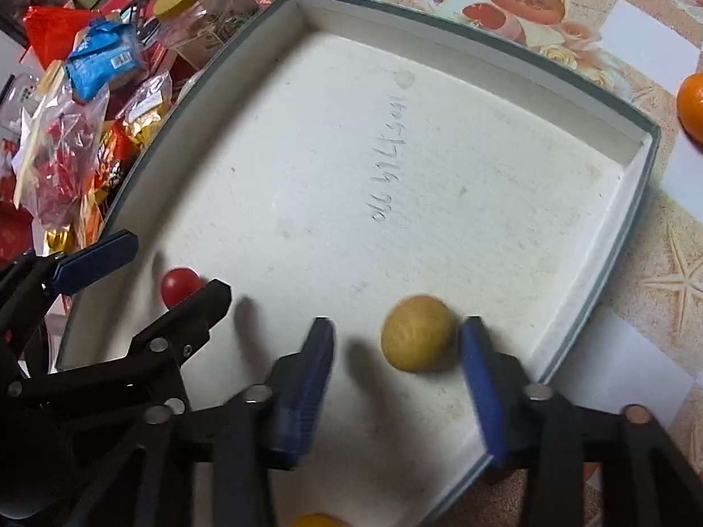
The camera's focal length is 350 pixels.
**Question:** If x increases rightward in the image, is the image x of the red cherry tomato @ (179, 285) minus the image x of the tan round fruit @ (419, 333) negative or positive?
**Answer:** negative

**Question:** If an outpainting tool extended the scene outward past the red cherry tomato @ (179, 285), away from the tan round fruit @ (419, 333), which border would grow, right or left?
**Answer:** left

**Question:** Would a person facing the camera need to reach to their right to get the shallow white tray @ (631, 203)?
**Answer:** no

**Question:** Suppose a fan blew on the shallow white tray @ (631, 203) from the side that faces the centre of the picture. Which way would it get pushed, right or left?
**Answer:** right

